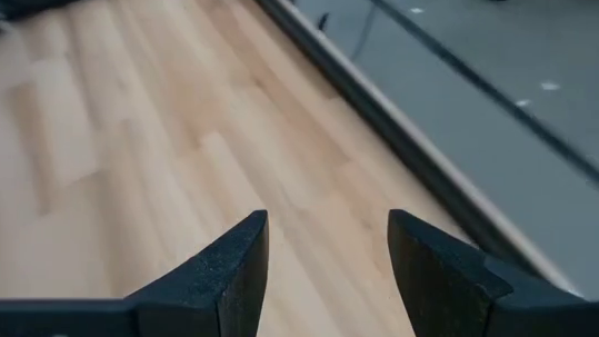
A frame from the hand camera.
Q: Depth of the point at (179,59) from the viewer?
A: 44.3 cm
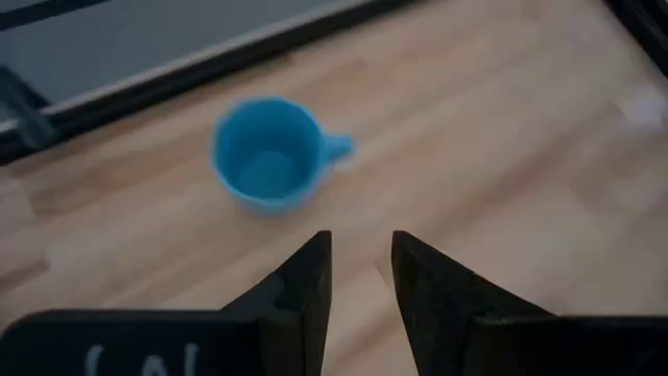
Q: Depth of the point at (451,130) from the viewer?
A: 40.8 cm
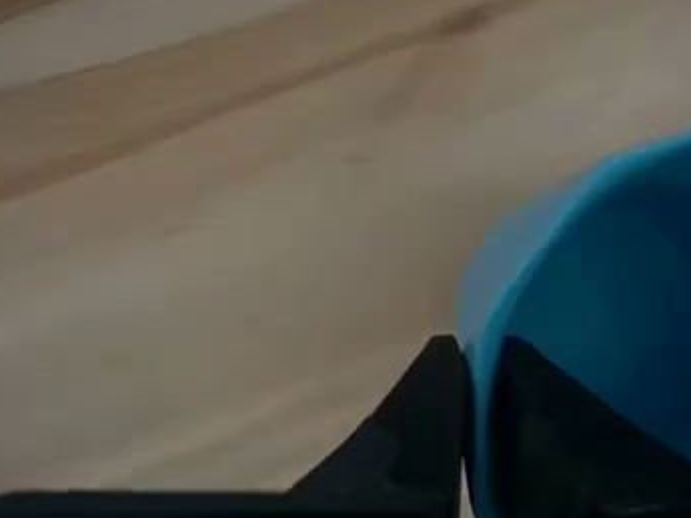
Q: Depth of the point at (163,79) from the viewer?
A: 20.9 cm
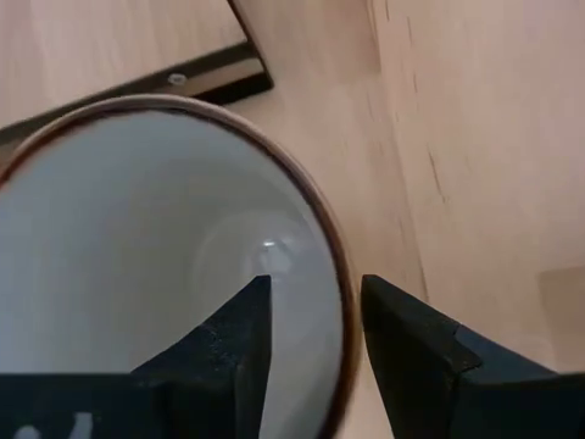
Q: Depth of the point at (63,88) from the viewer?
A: 16.5 cm
